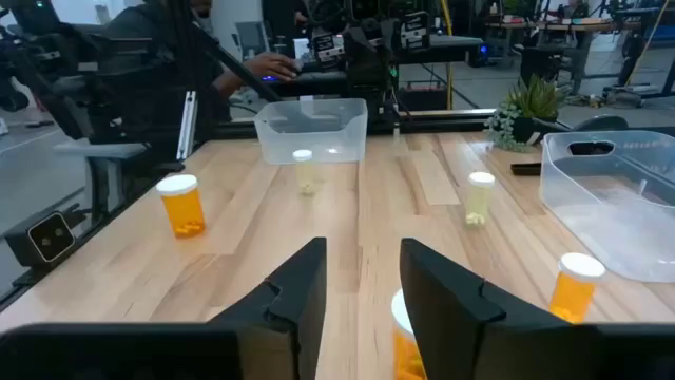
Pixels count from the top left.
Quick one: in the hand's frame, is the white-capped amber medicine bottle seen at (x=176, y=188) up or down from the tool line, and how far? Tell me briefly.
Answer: Move 7.6 cm down.
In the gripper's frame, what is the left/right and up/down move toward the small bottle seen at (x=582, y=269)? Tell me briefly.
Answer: The gripper should go 16.3 cm right and 7.9 cm down.
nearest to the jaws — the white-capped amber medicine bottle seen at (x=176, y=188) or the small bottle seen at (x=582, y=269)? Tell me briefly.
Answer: Looks like the small bottle.
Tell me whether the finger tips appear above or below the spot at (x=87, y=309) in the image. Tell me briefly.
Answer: In the image, the finger tips are above the spot at (x=87, y=309).
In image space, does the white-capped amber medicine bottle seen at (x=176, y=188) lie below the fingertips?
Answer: No.
